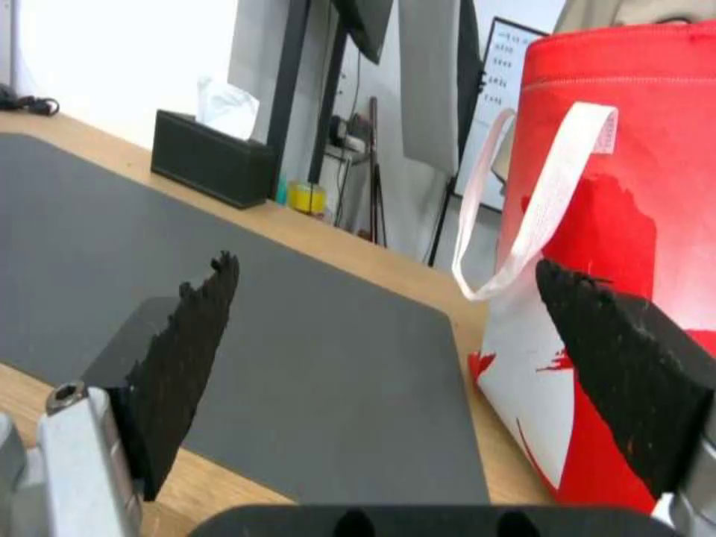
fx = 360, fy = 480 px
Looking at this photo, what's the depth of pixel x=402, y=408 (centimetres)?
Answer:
The camera is 39.3 centimetres from pixel x=402, y=408.
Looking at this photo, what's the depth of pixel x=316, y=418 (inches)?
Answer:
Close to 13.2 inches.
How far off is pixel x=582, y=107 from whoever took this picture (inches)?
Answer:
9.3 inches from the camera.
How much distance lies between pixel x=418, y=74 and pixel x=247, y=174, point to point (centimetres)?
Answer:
131.4 centimetres
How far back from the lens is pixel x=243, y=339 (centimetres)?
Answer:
It's roughly 38.6 centimetres from the lens.
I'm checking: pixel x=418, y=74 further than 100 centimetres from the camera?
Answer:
yes
